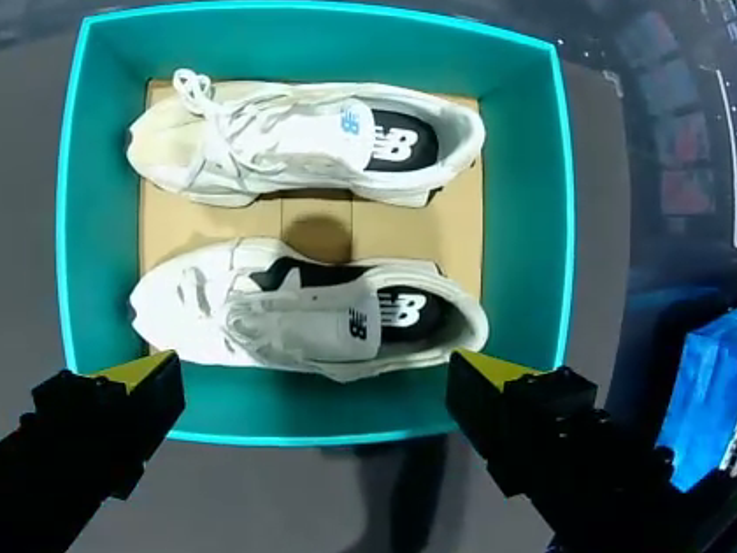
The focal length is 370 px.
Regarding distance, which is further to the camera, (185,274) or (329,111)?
(185,274)

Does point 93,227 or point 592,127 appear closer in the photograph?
point 93,227

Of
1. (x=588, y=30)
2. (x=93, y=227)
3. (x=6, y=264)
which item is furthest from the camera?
(x=588, y=30)

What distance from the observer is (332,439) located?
0.235 metres

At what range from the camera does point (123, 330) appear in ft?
0.905

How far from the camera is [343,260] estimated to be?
36.0 cm

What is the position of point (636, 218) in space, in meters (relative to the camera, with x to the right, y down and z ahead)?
(0.438, -0.072, 0.484)

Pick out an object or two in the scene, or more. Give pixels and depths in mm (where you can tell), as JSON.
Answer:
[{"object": "soft white lace-up shoe", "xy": [309, 318]}, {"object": "teal cardboard shoebox", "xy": [78, 204], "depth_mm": 194}]

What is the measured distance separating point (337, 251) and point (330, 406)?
0.488 ft

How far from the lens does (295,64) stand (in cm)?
28.4

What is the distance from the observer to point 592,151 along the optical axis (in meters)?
0.424

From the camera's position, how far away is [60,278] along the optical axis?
0.183 m

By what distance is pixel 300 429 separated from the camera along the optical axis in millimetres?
242

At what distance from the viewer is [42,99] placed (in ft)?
0.863

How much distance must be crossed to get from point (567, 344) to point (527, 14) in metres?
0.441

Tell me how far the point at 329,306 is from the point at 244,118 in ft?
0.478

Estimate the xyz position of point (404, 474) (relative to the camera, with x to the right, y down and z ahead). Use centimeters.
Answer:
(5.1, 24.6, 41.4)

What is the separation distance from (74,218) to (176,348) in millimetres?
131
